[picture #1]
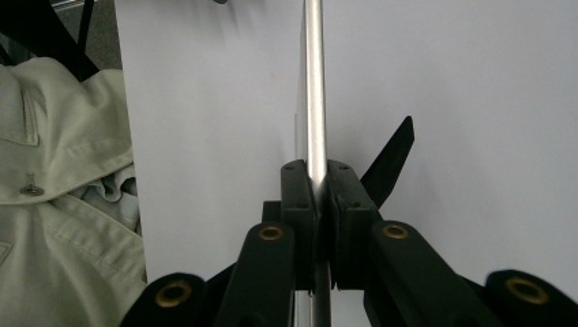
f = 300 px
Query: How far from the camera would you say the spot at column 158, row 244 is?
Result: ~0.288 m
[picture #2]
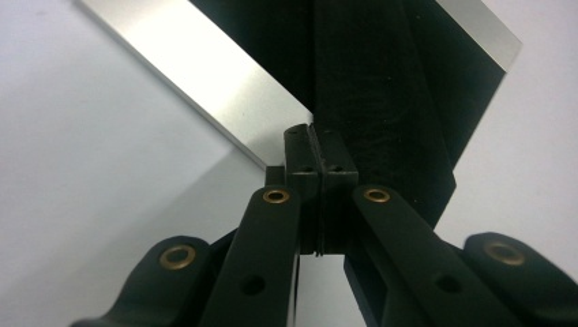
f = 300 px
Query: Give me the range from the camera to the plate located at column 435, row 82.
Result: ~0.152 m
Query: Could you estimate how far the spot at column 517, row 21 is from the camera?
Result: ~0.190 m
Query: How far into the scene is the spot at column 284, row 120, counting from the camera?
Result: ~0.122 m
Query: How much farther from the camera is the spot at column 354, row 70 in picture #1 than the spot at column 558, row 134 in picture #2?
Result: 0.129 m
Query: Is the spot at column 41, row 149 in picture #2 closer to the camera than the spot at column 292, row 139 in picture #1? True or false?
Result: true
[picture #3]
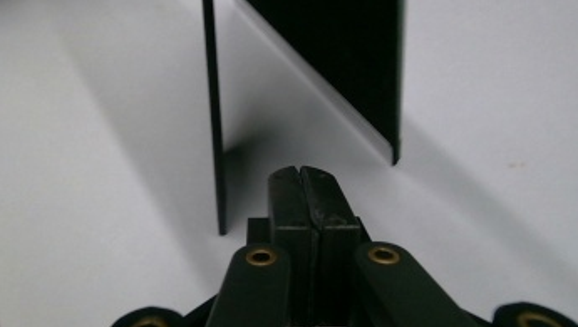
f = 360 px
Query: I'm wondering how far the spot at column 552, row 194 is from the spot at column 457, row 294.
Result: ~0.070 m
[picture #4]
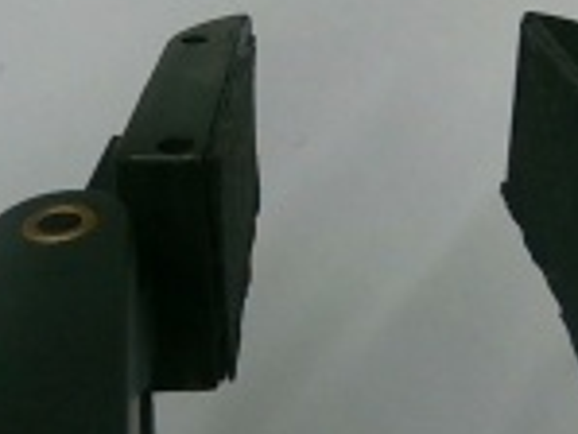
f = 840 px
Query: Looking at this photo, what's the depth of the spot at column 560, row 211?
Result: ~0.099 m
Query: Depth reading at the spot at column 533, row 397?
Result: ~0.146 m
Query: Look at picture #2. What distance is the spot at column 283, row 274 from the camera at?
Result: ~0.052 m
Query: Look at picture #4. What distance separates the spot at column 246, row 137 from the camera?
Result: ~0.101 m
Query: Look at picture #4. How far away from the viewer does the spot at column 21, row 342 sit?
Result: ~0.064 m
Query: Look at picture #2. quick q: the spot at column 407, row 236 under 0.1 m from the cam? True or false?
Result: true
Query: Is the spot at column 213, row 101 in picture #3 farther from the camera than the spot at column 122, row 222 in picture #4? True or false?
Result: true
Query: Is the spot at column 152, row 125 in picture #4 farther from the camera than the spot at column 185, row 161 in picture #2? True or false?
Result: false
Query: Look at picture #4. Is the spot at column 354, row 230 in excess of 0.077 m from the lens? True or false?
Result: true
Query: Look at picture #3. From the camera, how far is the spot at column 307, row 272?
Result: ~0.080 m
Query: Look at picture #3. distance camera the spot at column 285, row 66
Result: ~0.223 m
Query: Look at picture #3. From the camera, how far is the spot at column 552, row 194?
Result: ~0.183 m
